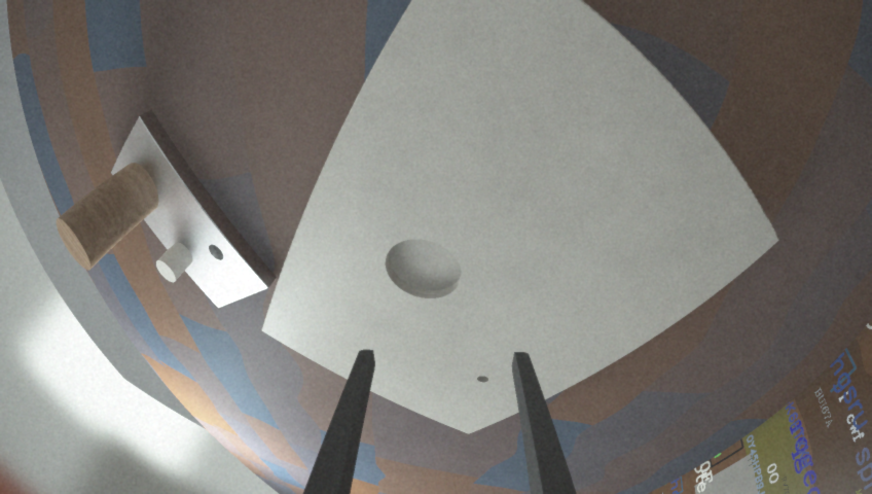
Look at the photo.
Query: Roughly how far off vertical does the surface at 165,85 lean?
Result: About 90 degrees
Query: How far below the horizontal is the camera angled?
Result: About 51 degrees
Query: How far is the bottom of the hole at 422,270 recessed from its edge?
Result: About 0.5 centimeters
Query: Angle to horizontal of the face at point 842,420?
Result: About 90 degrees
